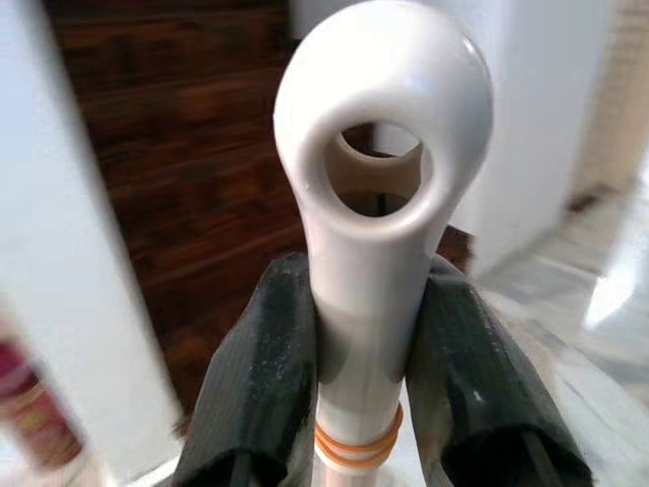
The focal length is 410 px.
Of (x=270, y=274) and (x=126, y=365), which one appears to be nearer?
(x=270, y=274)

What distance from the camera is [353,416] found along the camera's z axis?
94 millimetres

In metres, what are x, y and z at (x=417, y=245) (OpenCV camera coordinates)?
(0.014, 0.000, 0.064)

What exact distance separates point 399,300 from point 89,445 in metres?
0.991

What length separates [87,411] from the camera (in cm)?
85.1

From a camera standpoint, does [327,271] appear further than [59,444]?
No

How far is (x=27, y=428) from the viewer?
33.06 inches

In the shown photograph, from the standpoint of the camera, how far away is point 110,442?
869 millimetres

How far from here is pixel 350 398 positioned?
3.43 inches

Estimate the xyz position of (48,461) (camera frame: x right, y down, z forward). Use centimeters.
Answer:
(-58.9, 46.0, 86.9)

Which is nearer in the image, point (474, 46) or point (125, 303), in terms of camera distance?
point (474, 46)

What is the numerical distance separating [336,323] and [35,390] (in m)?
1.000

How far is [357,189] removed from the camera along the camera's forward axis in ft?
0.232

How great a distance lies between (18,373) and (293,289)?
39.14 inches

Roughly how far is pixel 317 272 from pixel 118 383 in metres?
0.953

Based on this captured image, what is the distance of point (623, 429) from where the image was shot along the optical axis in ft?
3.089

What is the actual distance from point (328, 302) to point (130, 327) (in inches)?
36.14

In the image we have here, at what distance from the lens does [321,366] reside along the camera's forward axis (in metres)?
0.081

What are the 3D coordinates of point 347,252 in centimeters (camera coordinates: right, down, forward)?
(0.3, 0.2, 6.4)

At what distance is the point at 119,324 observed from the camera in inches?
33.88

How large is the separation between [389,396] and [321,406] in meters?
0.015
